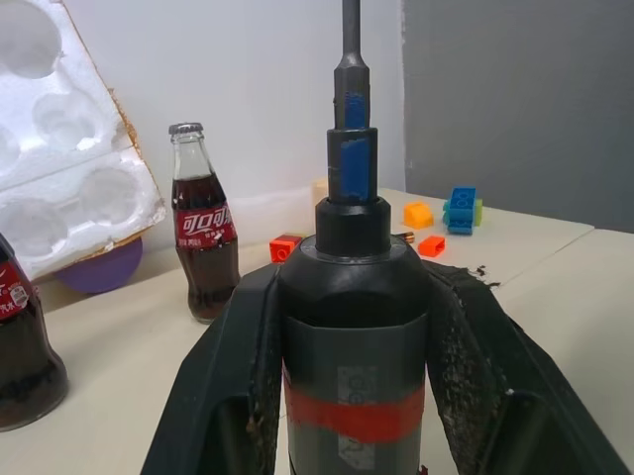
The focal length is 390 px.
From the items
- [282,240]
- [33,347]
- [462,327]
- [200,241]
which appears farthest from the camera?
[282,240]

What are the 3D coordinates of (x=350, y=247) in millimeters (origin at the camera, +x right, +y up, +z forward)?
(7, -2, 80)

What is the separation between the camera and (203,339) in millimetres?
68

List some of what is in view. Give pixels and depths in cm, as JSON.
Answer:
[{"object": "electric screwdriver", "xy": [352, 327], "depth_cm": 7.7}]

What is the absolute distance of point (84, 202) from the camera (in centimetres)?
40.3

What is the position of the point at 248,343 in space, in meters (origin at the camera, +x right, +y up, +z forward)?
(-0.012, -0.018, 0.066)

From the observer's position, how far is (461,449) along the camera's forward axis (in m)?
0.071

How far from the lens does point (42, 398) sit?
26.7 centimetres

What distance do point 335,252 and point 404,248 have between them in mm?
16

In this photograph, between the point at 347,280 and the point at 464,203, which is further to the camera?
the point at 464,203

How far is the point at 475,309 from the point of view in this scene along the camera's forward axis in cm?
7.1

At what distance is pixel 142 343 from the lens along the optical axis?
1.129ft

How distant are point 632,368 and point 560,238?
0.820 ft

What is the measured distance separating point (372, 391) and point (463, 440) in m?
0.019

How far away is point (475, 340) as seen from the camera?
0.064 m

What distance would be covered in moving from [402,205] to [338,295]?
2.081 ft

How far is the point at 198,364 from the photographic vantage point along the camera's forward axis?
0.064m

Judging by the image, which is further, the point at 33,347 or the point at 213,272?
the point at 213,272
